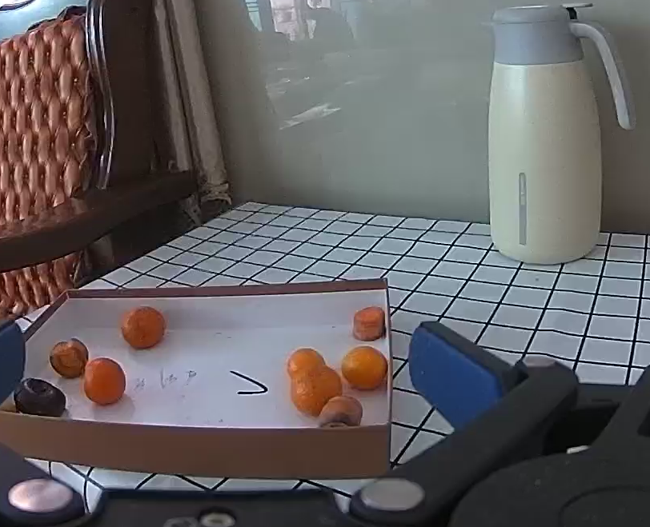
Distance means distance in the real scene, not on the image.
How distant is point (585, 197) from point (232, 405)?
42.2 cm

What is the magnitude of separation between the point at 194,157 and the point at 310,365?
0.61 meters

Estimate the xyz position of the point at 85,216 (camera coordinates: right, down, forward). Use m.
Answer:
(-0.327, -0.061, 0.773)

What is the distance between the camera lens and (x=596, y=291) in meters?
0.57

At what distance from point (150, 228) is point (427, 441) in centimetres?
64.0

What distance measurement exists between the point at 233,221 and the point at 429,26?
1.317ft

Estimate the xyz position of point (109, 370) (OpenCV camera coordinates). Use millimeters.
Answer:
(-176, 93, 471)

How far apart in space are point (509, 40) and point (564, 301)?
10.61 inches

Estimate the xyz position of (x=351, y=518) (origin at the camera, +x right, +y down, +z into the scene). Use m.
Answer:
(0.004, 0.027, 0.060)

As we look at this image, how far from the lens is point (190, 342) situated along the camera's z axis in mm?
564

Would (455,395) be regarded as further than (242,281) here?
No

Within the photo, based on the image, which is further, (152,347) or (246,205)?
(246,205)

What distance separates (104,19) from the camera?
809 mm

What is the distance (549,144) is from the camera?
585 mm

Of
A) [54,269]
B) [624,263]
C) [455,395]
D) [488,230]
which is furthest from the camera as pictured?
[54,269]

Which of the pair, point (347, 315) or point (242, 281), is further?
point (242, 281)

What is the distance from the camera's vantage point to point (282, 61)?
0.87 meters

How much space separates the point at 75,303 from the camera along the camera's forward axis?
585 mm

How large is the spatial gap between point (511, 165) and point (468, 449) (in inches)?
23.10

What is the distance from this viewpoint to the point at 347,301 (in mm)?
560

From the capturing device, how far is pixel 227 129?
0.98 m

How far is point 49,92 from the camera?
895mm

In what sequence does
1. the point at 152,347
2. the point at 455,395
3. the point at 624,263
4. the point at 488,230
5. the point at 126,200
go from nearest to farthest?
1. the point at 455,395
2. the point at 152,347
3. the point at 624,263
4. the point at 488,230
5. the point at 126,200
